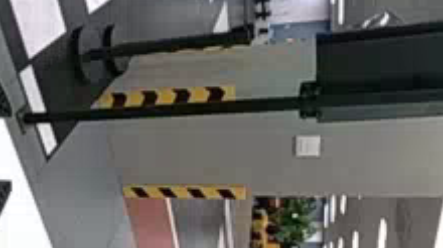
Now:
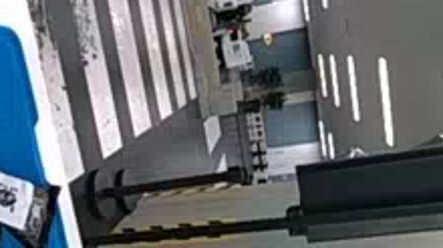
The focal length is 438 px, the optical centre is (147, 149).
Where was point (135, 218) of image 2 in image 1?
[126, 82]
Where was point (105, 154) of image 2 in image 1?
[91, 7]
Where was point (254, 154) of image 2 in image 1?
[257, 0]
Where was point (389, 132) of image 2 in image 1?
out of view
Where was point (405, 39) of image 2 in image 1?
out of view
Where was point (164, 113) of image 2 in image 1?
out of view
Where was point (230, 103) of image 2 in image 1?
out of view
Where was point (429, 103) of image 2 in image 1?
out of view
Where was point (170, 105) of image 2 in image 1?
out of view
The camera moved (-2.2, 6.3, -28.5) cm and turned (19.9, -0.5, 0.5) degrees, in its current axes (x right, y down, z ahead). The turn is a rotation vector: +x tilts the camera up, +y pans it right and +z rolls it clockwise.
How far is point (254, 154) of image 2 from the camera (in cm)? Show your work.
Same point in image 1: (257, 0)
Lens distortion: small
With the camera's turn undone = (257, 0) rotated by (-19.9, 0.5, -0.5) degrees = (255, 156)
Shift in y = 156 - 154 = 2 px, too small to triangulate
Depth by eye ≈ 1215.6 cm
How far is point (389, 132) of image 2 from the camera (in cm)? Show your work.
Same point in image 1: out of view, so can't triangulate
Depth by eye ≈ 614.4 cm
